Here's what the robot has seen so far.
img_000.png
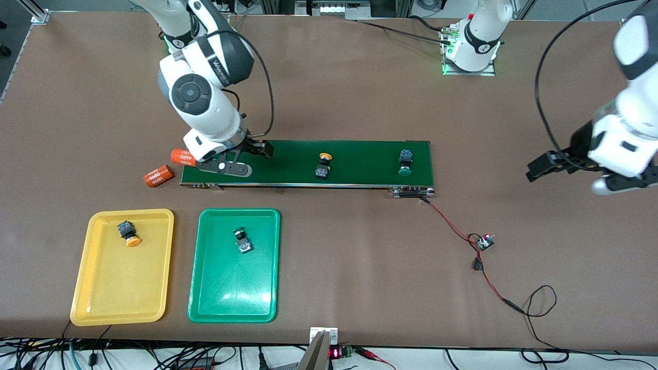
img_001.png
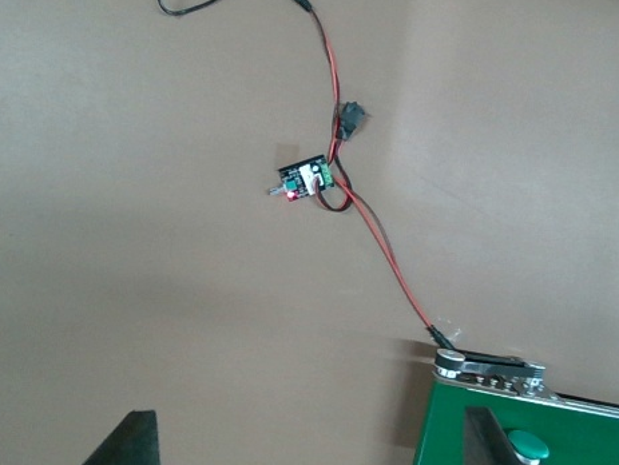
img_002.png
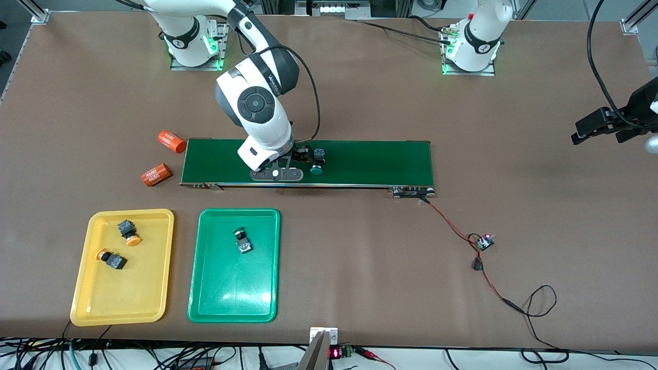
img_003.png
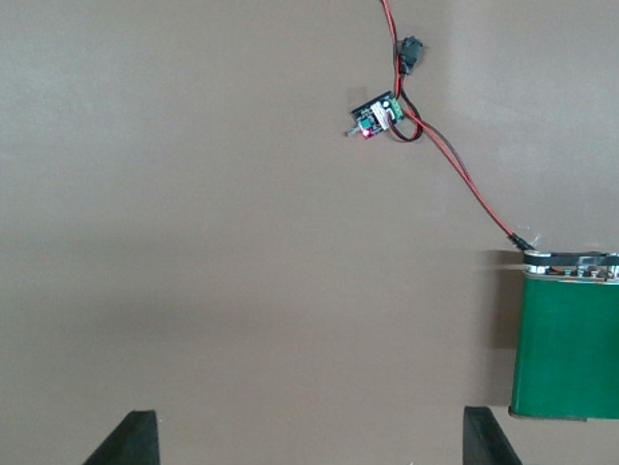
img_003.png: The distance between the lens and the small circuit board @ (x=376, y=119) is 56.1 cm.
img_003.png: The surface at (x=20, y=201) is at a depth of 60.0 cm.
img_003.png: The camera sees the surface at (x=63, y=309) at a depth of 61.6 cm.
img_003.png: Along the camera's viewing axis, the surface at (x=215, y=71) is 57.1 cm out.
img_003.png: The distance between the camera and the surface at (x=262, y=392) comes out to 62.0 cm.
